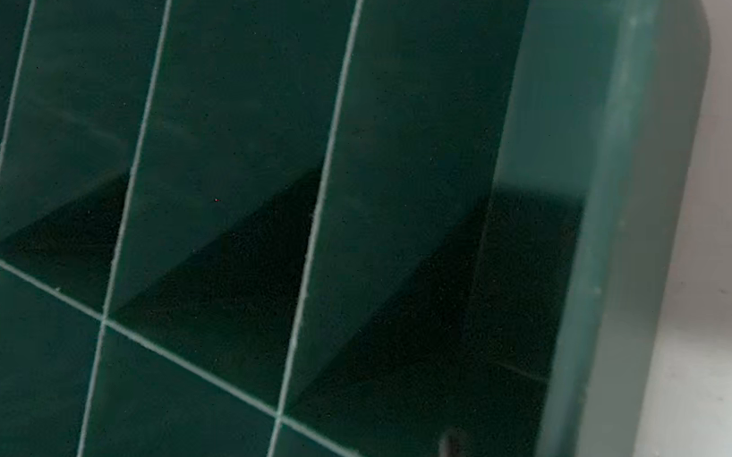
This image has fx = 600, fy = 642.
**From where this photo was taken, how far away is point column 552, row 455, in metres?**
about 0.080 metres

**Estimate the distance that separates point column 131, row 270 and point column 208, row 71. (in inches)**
about 1.8 inches

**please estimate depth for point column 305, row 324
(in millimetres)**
about 129 millimetres

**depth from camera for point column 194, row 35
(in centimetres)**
about 15.5 centimetres

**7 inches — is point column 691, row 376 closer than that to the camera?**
yes

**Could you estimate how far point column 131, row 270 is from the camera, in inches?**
about 6.4 inches

